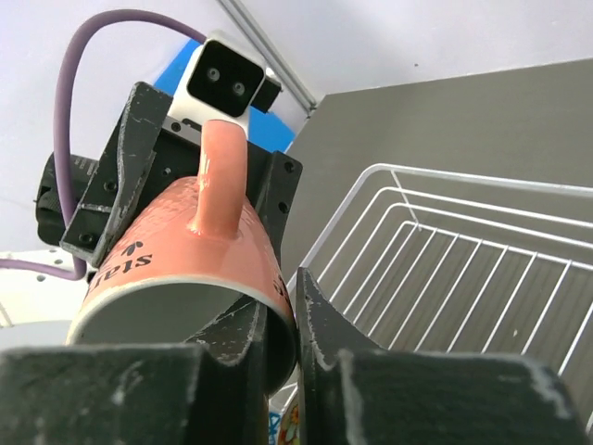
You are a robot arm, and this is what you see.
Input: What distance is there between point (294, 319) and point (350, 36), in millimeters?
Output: 726 mm.
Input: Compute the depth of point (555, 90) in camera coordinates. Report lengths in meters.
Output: 0.494 m.
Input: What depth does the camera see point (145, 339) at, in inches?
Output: 5.1 in.
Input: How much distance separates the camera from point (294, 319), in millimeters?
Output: 92 mm.
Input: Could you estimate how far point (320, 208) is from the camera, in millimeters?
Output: 662 mm.
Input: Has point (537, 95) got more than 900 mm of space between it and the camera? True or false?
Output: False.
